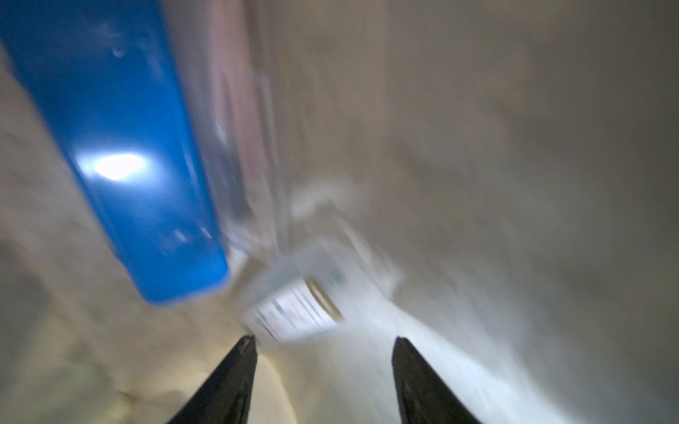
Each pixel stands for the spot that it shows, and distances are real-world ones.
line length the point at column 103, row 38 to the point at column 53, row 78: 2.5 centimetres
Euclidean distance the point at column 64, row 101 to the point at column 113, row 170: 2.9 centimetres
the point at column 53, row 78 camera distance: 9.5 centimetres
